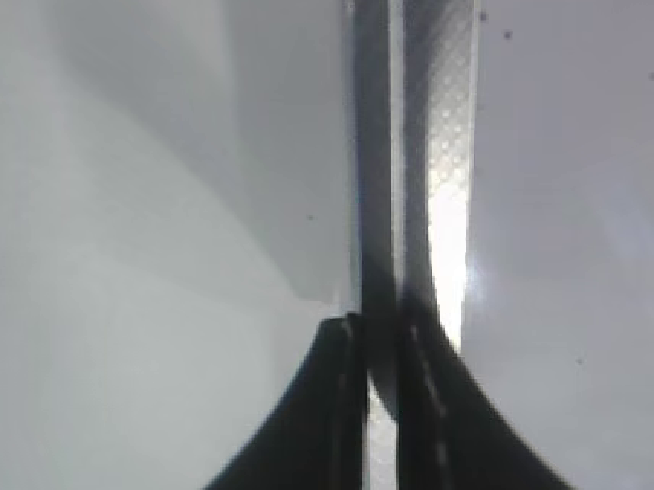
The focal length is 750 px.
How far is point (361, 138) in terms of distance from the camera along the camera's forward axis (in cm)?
11.2

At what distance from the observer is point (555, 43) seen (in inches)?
4.03

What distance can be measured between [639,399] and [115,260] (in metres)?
0.099

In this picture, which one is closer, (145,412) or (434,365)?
(434,365)

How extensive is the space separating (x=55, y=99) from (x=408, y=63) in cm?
5.4

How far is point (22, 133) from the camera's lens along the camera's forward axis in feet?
0.393

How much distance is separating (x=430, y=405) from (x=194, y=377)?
69 millimetres

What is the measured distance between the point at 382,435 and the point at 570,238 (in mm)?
43

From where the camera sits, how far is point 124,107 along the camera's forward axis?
0.116 metres

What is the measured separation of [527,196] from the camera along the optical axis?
4.61 inches

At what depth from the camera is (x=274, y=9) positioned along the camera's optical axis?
10.4 cm

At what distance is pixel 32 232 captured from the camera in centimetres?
13.1

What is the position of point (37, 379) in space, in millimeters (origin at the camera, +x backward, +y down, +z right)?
(-153, 26, -56)

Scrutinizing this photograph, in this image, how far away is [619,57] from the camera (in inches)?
4.03

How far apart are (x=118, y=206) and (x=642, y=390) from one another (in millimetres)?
100

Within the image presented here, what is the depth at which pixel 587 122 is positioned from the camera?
109 millimetres

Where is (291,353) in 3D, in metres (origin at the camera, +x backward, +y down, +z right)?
(-0.143, 0.020, -0.007)

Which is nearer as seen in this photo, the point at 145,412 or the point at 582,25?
the point at 582,25

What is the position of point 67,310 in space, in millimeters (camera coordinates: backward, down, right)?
(-141, 12, -47)

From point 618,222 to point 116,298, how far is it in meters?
0.088

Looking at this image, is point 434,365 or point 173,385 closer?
point 434,365
